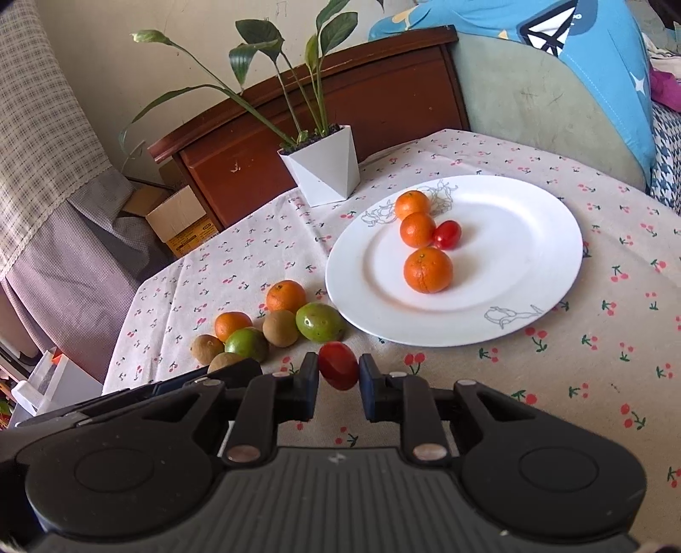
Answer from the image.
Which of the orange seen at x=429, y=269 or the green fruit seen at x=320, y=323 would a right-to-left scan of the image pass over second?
the green fruit
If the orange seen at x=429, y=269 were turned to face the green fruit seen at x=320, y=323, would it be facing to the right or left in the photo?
left
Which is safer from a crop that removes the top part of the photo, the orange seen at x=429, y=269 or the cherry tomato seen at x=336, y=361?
the cherry tomato
